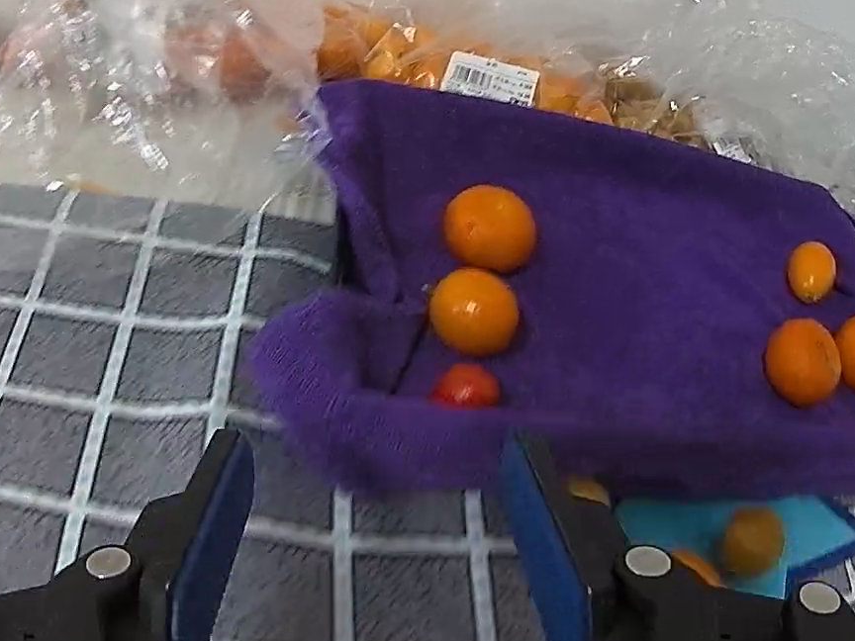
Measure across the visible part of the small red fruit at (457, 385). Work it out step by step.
True span ~ 2.0 cm
Edge pixels: (435, 385), (498, 385)
Apparent span = 498 - 435 = 63 px
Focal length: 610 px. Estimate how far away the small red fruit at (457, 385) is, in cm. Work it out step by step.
Depth = focal length * true span / apparent span = 610 * 2.0 / 63 = 19.4 cm
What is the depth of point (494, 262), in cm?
24.9
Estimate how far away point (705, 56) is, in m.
0.377
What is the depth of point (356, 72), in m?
0.375
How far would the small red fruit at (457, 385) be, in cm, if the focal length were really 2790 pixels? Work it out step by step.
Depth = focal length * true span / apparent span = 2790 * 2.0 / 63 = 88.6 cm
